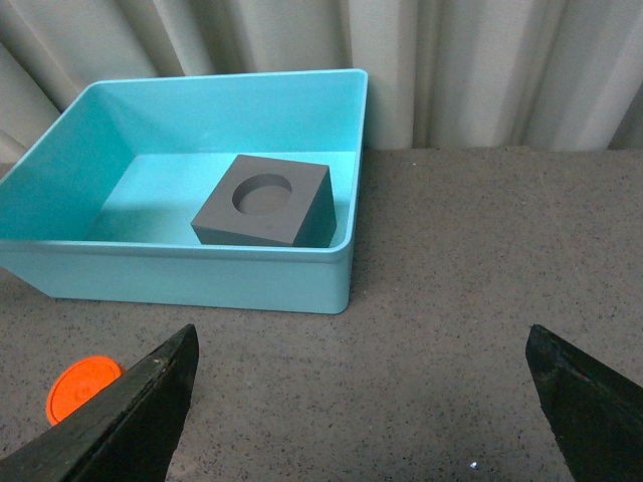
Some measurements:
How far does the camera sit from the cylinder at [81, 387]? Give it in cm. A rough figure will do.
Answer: Roughly 24cm from the viewpoint.
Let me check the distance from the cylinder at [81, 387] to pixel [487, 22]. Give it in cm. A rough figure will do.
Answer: Looks like 44cm.
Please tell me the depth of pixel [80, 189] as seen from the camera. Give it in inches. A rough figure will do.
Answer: 17in.
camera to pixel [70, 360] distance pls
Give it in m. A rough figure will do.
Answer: Roughly 0.34m.
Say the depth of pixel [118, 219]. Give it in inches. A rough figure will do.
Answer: It's 18in away.
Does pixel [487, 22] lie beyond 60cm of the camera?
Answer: No
